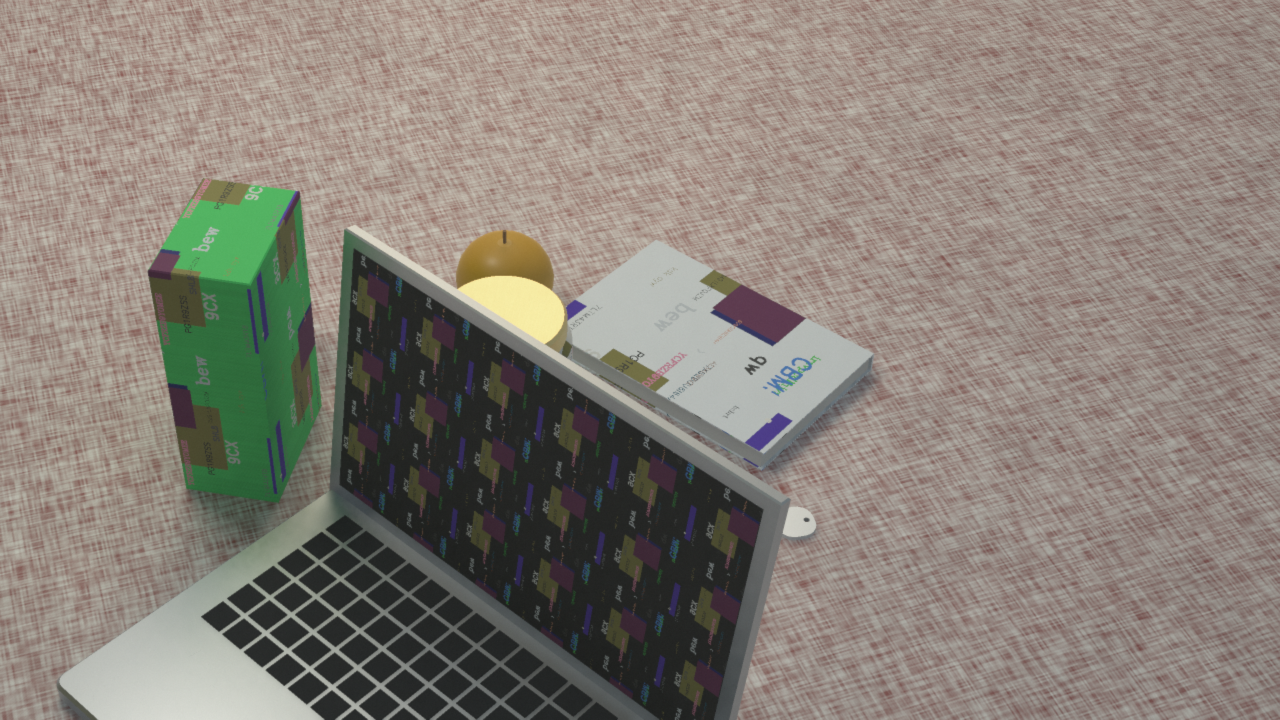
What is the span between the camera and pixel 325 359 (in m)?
1.232

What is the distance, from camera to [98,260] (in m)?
1.301

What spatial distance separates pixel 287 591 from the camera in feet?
3.475

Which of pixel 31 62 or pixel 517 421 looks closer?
pixel 517 421

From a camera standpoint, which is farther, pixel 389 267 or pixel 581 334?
pixel 581 334

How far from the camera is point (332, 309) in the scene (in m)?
1.272

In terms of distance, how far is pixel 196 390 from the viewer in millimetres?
1074

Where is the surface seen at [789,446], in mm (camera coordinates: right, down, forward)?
(99, 57, 1188)

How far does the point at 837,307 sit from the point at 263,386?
437mm

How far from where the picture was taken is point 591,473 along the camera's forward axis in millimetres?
953

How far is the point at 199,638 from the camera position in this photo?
3.384ft

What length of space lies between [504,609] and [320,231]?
16.04 inches

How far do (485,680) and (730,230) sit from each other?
1.540 ft

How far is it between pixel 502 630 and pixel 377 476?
0.406 ft

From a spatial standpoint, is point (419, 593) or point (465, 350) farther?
point (419, 593)

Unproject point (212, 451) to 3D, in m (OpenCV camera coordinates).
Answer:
(-0.263, 0.056, 1.108)

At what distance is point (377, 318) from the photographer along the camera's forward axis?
3.368 ft
